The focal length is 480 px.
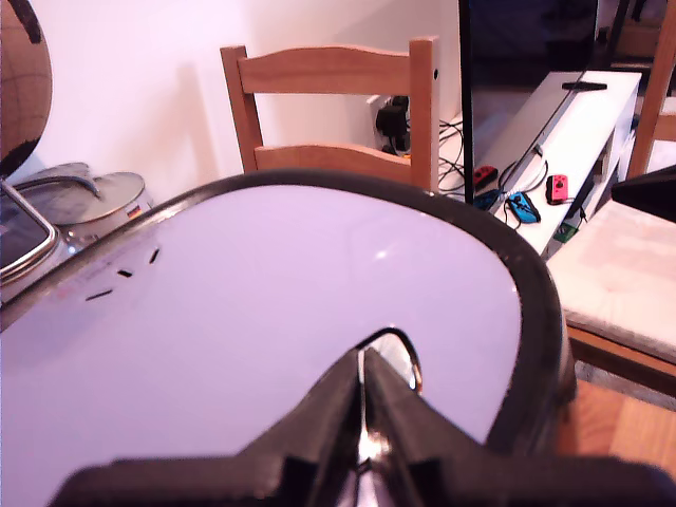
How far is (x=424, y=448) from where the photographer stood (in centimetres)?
8.0

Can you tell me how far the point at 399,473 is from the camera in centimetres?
8.2

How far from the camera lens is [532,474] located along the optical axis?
54 millimetres

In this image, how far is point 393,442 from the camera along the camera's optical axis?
0.09 metres

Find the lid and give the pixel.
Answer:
[265, 318]

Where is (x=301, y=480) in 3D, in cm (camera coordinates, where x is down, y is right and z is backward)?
(3.1, -0.5, -6.6)

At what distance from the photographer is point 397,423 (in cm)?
8.9

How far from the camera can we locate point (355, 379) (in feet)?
0.37

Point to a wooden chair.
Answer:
(333, 106)

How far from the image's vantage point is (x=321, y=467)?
0.08 meters

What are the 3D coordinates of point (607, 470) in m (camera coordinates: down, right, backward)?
(0.025, 0.030, -0.054)

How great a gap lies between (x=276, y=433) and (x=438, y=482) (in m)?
0.04

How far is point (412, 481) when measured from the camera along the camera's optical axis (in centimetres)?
7.1
